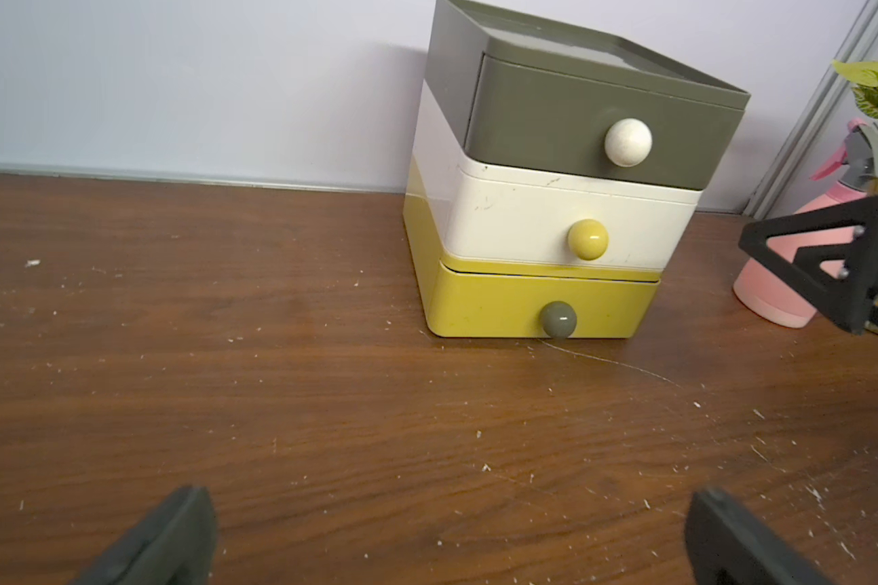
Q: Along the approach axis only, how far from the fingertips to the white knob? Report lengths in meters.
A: About 0.226 m.
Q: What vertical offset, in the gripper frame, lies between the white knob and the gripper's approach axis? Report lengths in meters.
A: Up 0.006 m.
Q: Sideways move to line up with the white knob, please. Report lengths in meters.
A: Right 0.108 m.
